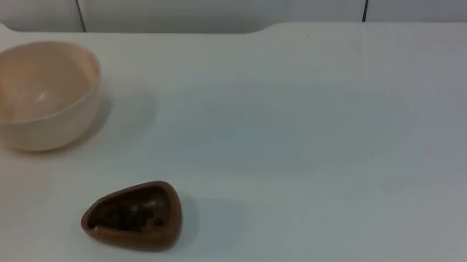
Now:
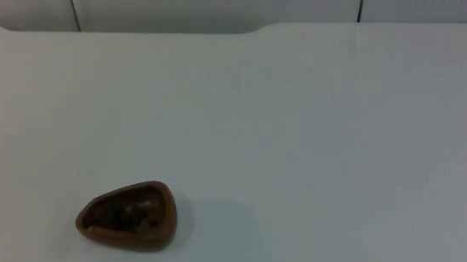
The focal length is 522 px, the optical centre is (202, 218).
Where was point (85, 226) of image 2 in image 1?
[90, 226]
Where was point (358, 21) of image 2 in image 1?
[363, 21]
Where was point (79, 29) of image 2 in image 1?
[84, 30]
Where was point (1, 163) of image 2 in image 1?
[7, 164]
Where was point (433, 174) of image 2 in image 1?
[439, 173]
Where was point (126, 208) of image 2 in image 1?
[131, 208]
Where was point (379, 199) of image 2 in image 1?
[384, 199]
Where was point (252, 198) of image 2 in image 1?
[257, 197]
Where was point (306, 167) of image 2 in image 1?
[311, 166]
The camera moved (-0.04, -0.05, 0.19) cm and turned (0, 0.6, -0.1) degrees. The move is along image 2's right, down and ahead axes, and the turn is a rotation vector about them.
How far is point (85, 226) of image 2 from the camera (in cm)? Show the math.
Match in image 1: (90, 226)
Lens distortion: small
With the camera's turn undone = (90, 226) rotated by (0, -0.6, 0.1) degrees = (84, 226)
Parallax in x = 84 - 85 = -1 px, too small to triangulate
Depth by eye ≈ 48.3 cm
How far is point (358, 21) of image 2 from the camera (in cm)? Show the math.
Match in image 1: (363, 21)
Lens distortion: small
With the camera's turn undone = (363, 21) rotated by (0, -0.6, 0.1) degrees = (357, 22)
Parallax in x = 357 - 358 = -1 px, too small to triangulate
Depth by eye ≈ 71.3 cm
